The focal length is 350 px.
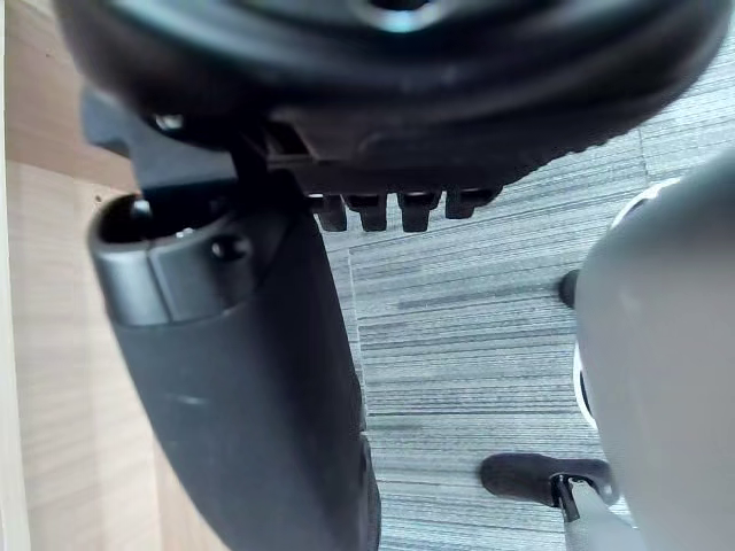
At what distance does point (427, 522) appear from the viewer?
0.592 m

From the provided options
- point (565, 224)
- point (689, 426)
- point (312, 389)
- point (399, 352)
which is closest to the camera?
point (312, 389)

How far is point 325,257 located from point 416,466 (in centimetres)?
63.0

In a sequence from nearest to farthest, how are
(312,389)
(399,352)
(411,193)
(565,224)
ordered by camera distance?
(312,389)
(411,193)
(565,224)
(399,352)

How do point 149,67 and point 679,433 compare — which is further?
point 679,433

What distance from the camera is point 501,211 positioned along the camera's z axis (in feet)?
1.871

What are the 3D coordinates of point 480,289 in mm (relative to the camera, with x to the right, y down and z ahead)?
(176, 15, 576)

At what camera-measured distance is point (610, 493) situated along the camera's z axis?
49.2 cm

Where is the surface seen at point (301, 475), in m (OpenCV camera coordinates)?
(-0.014, 0.036, 0.064)

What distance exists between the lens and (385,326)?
0.627 meters

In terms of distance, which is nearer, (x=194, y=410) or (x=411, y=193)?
(x=194, y=410)

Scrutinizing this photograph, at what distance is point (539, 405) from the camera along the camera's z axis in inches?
21.34

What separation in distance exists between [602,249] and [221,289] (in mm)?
192

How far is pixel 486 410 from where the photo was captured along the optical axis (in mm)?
567

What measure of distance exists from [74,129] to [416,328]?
0.603m

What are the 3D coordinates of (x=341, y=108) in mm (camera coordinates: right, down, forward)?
(-4, -23, 47)

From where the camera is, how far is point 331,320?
0.221 feet

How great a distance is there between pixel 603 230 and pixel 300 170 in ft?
1.918

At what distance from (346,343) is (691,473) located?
153 mm

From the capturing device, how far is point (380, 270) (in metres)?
0.634

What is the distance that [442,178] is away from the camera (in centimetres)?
7.3

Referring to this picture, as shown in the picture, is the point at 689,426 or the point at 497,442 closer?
the point at 689,426

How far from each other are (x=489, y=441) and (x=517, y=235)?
1.103 ft
